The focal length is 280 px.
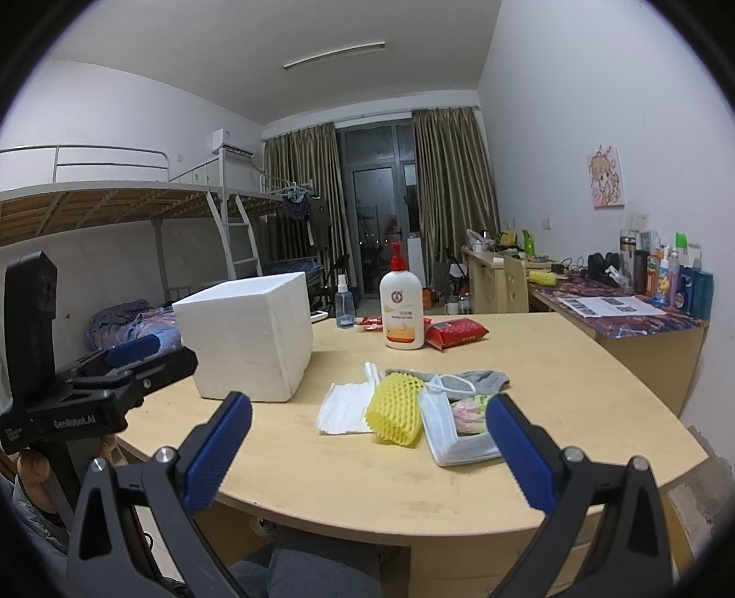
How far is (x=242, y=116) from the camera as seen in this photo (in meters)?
3.18

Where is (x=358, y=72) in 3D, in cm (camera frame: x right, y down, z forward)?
(-12.0, -301.9, 257.2)

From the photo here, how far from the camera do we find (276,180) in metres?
3.81

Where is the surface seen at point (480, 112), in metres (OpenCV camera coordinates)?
(1.593, -2.848, 3.025)

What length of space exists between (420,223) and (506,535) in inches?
151.33

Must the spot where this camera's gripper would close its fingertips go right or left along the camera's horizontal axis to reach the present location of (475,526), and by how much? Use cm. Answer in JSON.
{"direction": "right", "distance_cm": 8.4}

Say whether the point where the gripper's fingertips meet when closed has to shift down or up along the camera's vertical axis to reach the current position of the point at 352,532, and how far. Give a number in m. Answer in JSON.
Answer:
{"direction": "down", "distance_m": 0.144}

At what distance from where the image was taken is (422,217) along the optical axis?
360.8 centimetres

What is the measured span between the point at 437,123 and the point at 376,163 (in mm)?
1091

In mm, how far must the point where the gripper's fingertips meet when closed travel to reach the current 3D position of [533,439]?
77

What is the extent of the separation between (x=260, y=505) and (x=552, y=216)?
89.19 inches

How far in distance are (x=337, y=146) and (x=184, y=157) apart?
2.19m

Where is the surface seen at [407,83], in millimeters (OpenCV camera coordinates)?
(543, -3149, 2894)

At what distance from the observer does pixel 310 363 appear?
1.660 ft

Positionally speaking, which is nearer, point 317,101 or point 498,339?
point 498,339

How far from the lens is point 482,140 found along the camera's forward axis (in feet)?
10.26

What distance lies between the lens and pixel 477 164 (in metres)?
3.22

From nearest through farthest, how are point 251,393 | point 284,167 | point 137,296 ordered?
point 251,393 → point 137,296 → point 284,167

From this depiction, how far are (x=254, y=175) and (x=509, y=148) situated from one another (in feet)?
11.53

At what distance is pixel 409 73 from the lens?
2.62 metres

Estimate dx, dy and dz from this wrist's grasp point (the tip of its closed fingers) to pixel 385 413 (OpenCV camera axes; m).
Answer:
(0.017, 0.068, 0.153)

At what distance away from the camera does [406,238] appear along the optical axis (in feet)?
12.77

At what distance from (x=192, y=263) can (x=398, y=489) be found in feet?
10.52

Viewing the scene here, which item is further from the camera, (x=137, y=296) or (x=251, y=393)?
(x=137, y=296)

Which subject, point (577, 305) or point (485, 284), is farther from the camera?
point (485, 284)

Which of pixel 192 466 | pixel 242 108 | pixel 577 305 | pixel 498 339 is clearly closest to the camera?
pixel 192 466

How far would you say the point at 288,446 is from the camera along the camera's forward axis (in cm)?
28.7
